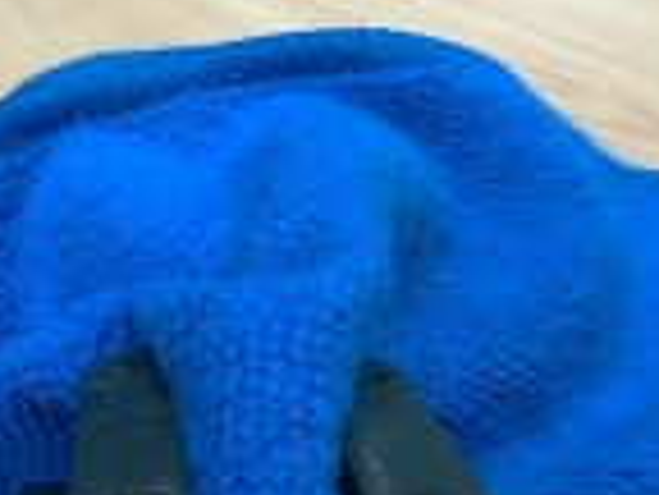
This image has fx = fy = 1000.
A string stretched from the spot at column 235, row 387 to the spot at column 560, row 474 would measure 4.6 centimetres.
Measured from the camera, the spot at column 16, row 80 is 25.7 centimetres away.
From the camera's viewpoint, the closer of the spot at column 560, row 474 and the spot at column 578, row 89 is the spot at column 560, row 474.
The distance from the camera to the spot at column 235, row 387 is 9.0 centimetres.
